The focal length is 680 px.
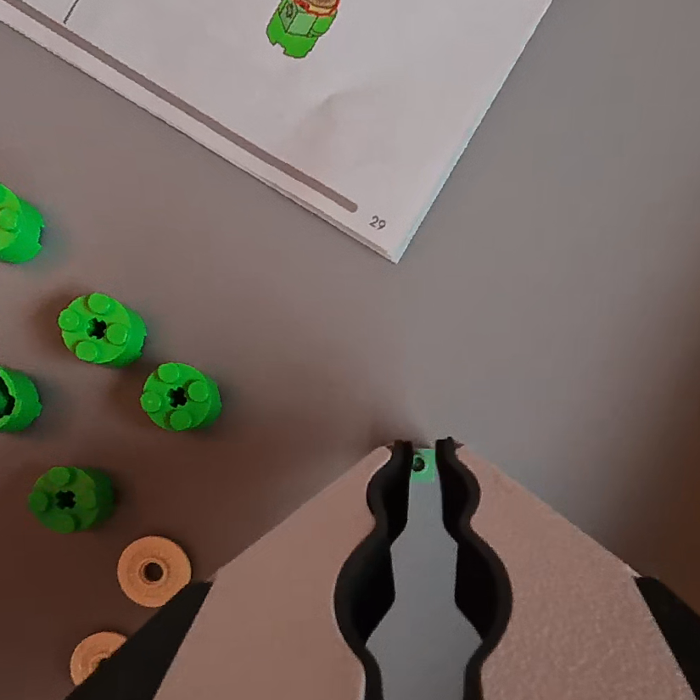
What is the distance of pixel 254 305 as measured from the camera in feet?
0.586

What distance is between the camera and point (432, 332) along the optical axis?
17.3 centimetres

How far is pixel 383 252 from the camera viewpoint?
0.177 m

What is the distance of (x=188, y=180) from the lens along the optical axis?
18.5 cm

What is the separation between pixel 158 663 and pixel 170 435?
0.099 m

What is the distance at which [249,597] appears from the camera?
0.294 feet

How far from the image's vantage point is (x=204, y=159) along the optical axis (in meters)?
0.186

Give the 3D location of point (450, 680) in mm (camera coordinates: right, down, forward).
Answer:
(25, 84, 158)

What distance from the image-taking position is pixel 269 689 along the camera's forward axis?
0.074 metres

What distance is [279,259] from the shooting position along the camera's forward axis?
0.590 ft

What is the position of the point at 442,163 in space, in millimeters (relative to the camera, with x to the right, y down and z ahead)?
(23, -42, 180)

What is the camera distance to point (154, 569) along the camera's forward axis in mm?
169

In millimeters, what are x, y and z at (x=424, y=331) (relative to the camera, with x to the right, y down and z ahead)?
(19, -3, 174)
